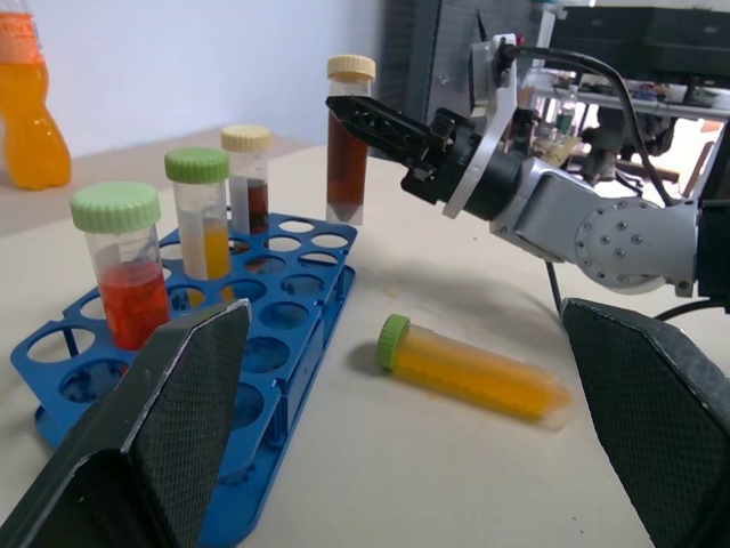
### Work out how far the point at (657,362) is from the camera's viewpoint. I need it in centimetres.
6.9 centimetres

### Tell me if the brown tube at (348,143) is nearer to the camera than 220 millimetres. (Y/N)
N

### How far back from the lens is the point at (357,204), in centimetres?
34.6 centimetres

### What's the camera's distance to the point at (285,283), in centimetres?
28.5 centimetres

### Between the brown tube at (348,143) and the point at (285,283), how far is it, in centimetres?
10.9 centimetres

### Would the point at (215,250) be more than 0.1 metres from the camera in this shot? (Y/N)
Y

